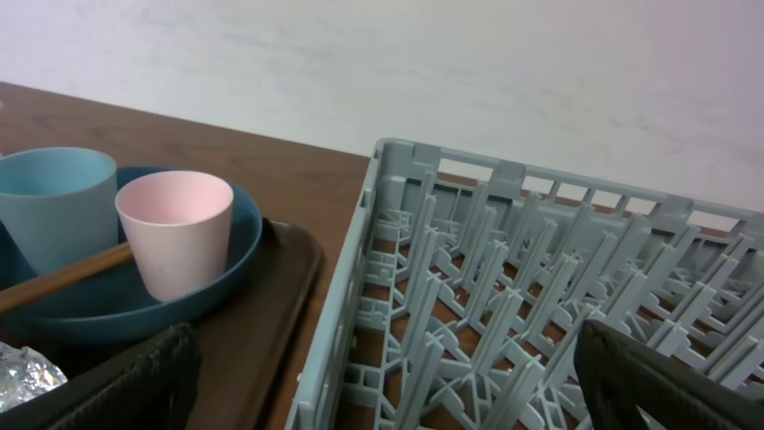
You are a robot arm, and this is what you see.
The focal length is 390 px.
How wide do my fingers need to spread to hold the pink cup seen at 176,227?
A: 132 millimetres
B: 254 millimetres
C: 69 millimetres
C

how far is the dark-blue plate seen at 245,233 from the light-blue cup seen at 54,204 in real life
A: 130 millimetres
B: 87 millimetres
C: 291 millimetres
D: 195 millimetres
A

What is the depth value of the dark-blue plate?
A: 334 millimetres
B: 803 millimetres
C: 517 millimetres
A

